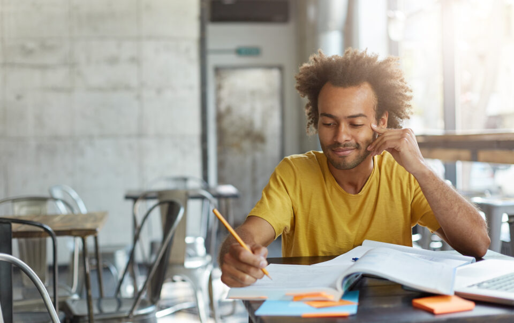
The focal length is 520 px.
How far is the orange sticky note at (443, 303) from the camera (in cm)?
88.8
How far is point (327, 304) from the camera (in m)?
0.897
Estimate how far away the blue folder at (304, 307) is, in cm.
87.7
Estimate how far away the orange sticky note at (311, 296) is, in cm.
92.4
